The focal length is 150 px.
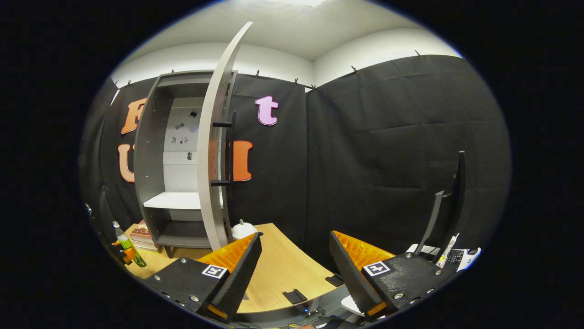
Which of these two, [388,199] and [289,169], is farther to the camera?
[289,169]

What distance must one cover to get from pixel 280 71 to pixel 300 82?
71.0cm

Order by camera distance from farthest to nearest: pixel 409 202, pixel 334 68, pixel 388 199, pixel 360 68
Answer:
pixel 334 68 → pixel 360 68 → pixel 388 199 → pixel 409 202

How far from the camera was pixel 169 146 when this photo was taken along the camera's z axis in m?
0.589

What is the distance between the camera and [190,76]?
40.0cm

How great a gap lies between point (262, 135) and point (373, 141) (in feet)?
2.575

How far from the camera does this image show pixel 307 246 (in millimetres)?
1172

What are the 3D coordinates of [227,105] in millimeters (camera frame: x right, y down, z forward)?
(-263, -288, 503)

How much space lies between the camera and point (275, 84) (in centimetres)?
118.6

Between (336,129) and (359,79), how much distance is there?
52.1 cm

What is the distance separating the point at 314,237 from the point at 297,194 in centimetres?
46.0

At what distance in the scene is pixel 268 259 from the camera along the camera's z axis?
0.544 m

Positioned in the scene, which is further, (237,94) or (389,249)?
(237,94)

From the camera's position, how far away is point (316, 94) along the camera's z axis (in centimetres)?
127.3

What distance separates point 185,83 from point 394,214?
4.163 ft

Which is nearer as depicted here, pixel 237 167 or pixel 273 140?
pixel 237 167

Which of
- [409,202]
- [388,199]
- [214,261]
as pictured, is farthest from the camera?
[388,199]

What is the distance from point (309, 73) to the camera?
2.015 meters

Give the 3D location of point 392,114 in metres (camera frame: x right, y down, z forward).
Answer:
(0.591, -0.356, 0.659)

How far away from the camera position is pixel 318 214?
1111 mm

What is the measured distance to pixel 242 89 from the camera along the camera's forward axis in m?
1.014

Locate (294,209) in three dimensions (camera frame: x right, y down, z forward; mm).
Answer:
(22, 398, 1173)

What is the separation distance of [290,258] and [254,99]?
49.69 inches
